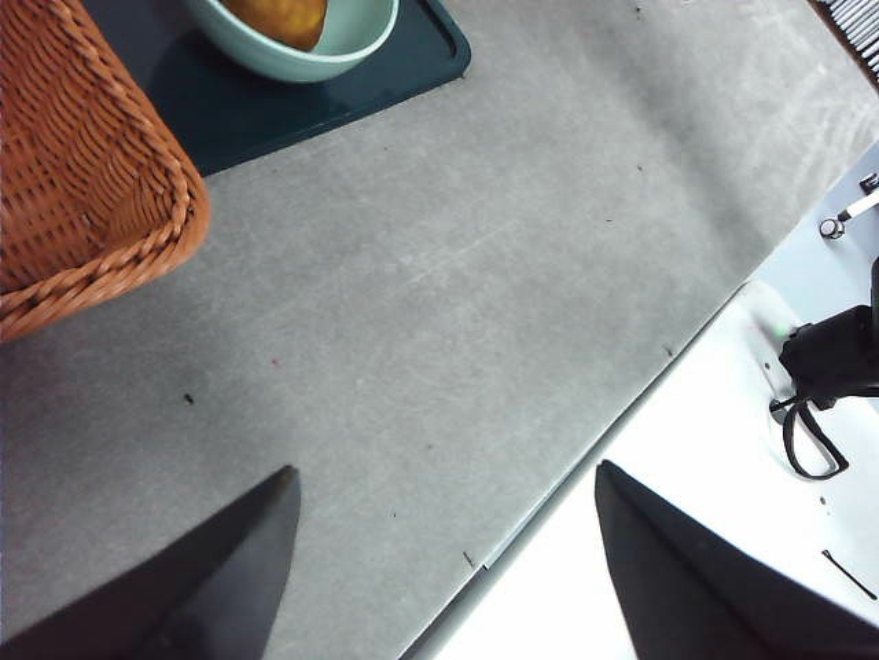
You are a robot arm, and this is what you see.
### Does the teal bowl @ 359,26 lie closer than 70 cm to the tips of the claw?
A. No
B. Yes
B

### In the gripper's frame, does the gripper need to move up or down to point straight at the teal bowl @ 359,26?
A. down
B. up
B

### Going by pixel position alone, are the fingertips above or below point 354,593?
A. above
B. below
A

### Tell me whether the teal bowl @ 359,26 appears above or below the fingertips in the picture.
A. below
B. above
B

